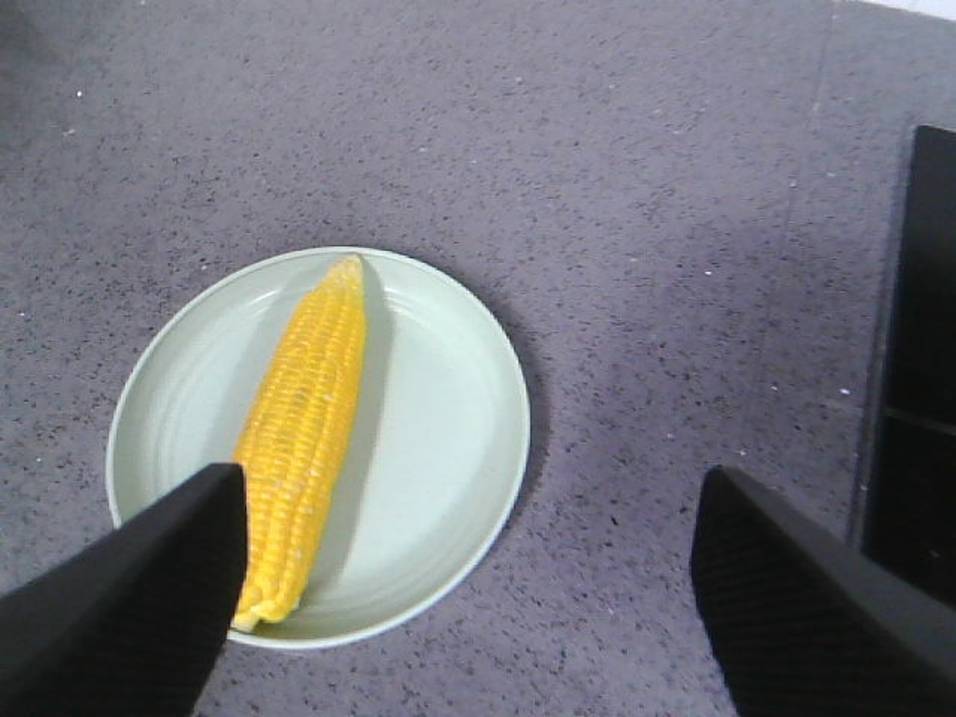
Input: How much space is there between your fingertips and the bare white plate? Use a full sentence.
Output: The straight-line distance between the gripper tips and the bare white plate is 23.9 cm.
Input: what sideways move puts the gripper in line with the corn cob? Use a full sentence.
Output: With respect to the gripper tips, the lateral displacement of the corn cob is 7.7 cm left.
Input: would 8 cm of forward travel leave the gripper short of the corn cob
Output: yes
